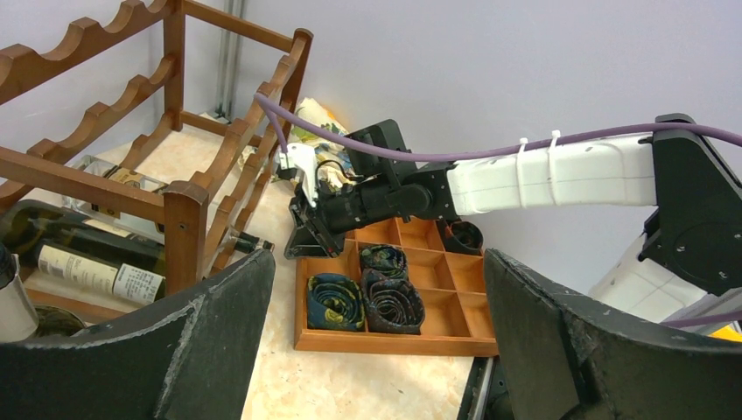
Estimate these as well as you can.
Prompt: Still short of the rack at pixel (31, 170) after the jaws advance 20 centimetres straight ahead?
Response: no

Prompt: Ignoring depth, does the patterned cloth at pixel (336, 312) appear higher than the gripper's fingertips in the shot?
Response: no

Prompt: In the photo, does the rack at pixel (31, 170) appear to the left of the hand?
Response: yes

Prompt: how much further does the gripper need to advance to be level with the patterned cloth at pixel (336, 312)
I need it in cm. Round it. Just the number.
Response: 14

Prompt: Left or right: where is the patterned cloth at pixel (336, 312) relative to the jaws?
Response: left

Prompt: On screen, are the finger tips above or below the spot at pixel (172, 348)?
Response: above

